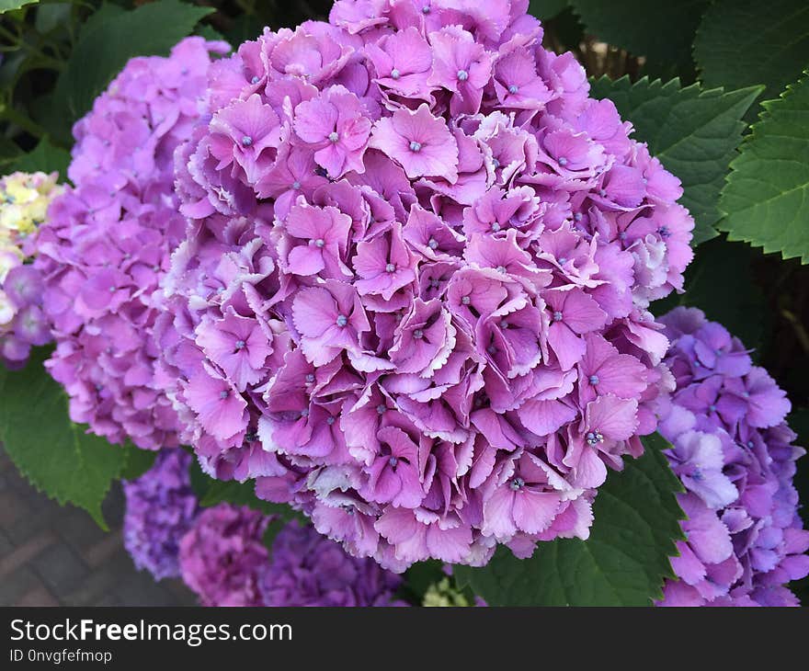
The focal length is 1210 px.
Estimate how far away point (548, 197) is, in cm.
40.7
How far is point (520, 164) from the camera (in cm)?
40.3
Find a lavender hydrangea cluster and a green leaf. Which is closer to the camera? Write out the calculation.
Lavender hydrangea cluster: at (120, 244), depth: about 50.8 cm
Green leaf: at (606, 551), depth: about 45.3 cm
Depths: 45.3 < 50.8
Closer: green leaf
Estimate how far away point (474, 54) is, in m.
0.409
